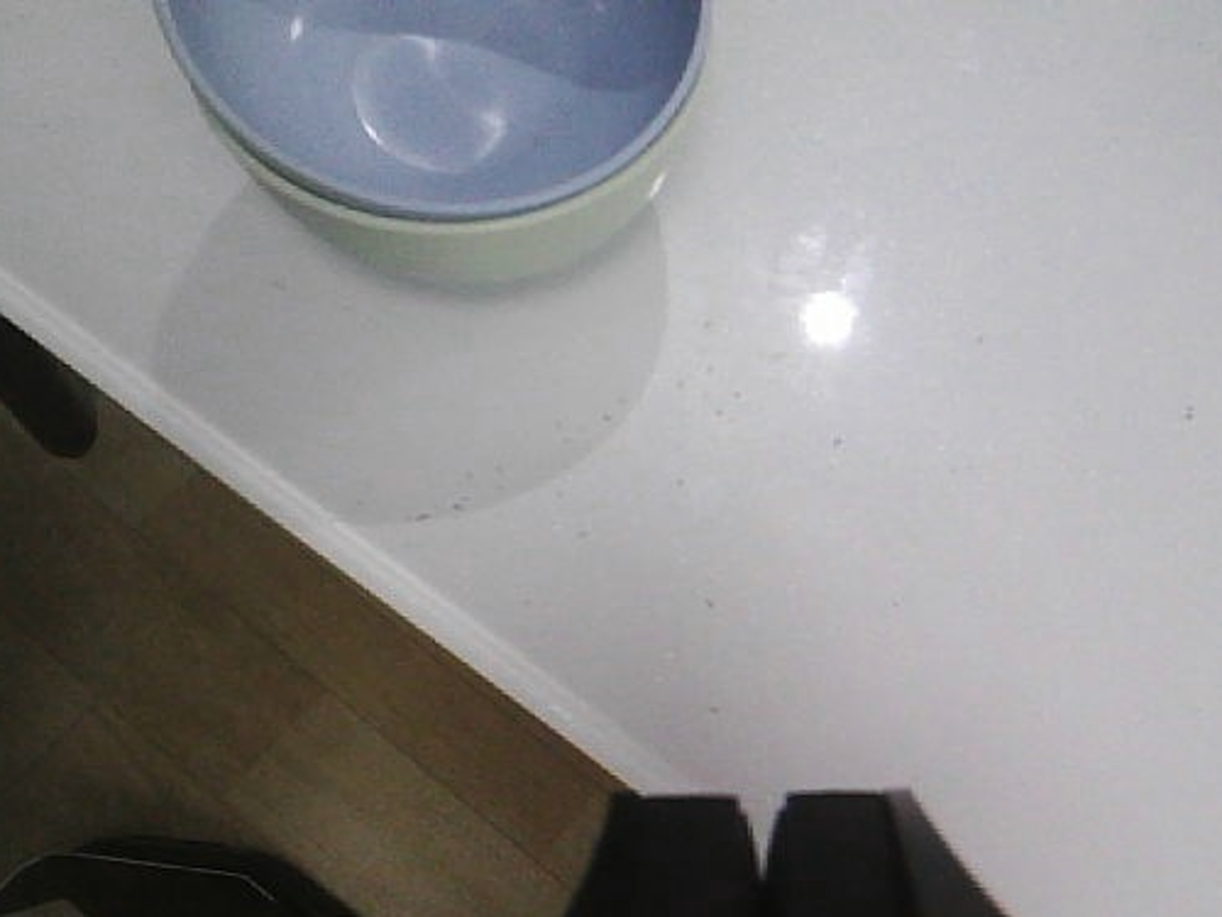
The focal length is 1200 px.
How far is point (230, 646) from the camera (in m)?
1.10
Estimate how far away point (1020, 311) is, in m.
0.36
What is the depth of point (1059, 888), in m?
0.30
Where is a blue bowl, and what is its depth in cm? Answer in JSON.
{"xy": [397, 108], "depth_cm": 35.2}
